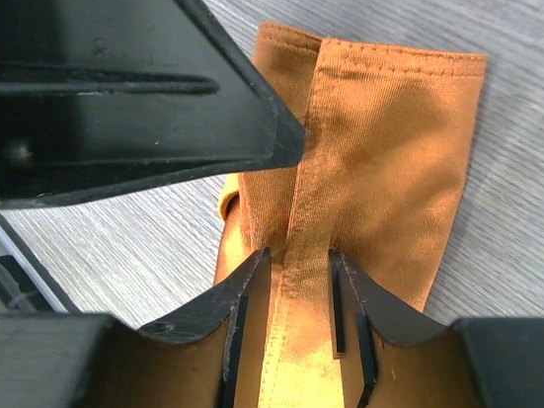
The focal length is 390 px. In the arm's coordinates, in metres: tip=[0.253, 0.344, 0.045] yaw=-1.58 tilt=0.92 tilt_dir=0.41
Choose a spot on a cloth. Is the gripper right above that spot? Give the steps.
Cloth: pixel (387, 112)
Where the gripper would land: (299, 261)
Error right in the picture ≈ 0.033 m
Error up in the picture ≈ 0.054 m
Picture right, in the arm's axes = (cos(yaw), sin(yaw)) = (cos(-1.58), sin(-1.58)) = (-0.009, -1.000)
Picture up, in the arm's axes = (-sin(yaw), cos(yaw)) = (1.000, -0.009)
Move = error right × picture right + error up × picture up = 0.033 × (-0.009, -1.000) + 0.054 × (1.000, -0.009) = (0.054, -0.033) m
Goal = tip + move = (0.253, 0.344) + (0.054, -0.033) = (0.307, 0.311) m
Length of the move = √(0.054² + (-0.033)²) = 0.063 m
Lined up (within 0.02 m)? 0.063 ≥ 0.02, so no
